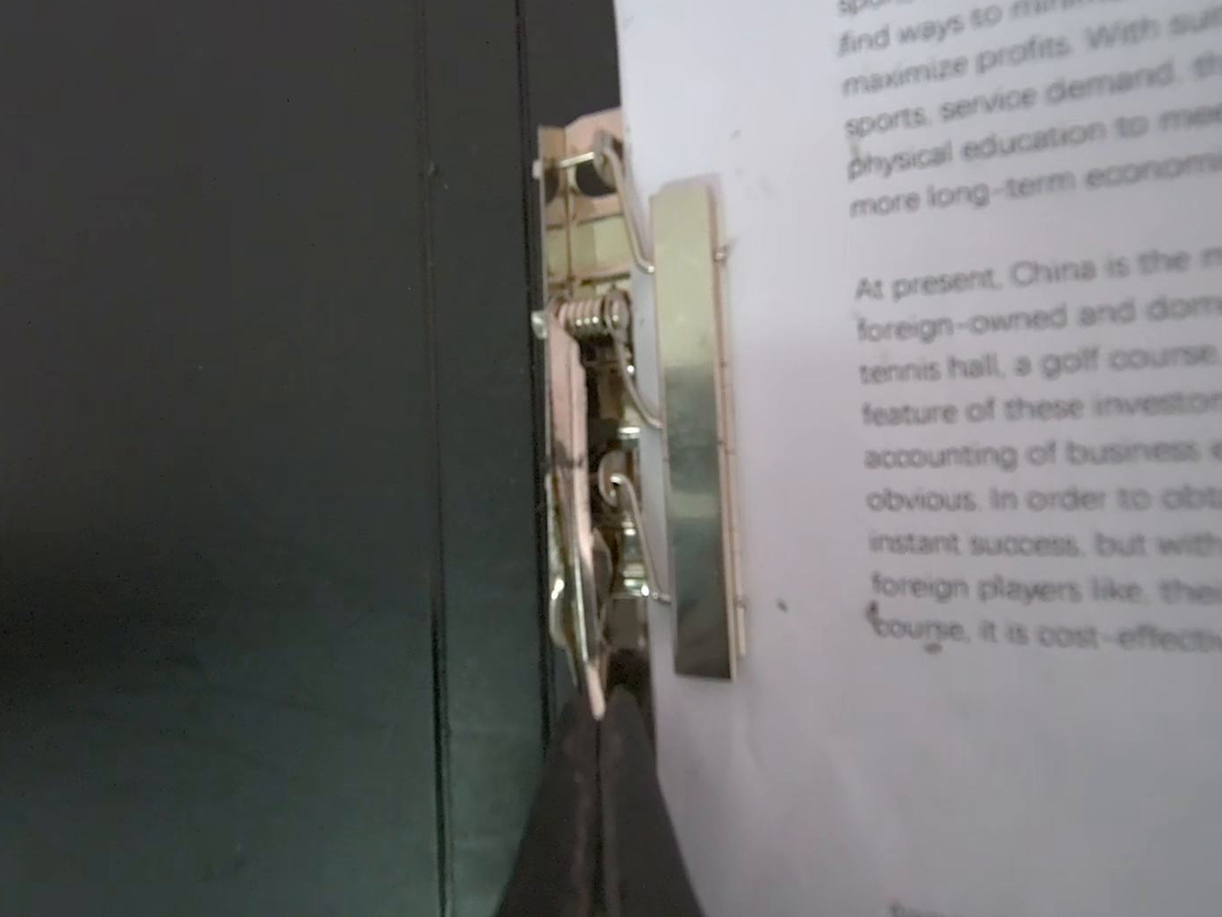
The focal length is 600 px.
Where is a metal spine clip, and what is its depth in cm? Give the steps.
Pixel: (697, 432)
Edge pixels: (619, 114), (645, 650)
Size in the image = √((645 - 619)² + (650 - 114)²) = 537 px
Actual size ≈ 8.0 cm
Distance from the camera = focal length × actual size / size in the image = 600 × 8.0 / 537 = 8.9 cm
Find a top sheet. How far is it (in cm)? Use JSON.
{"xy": [1084, 377], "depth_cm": 7.7}
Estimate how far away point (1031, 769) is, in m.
0.08
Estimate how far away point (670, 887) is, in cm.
6.0
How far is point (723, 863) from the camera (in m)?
0.09
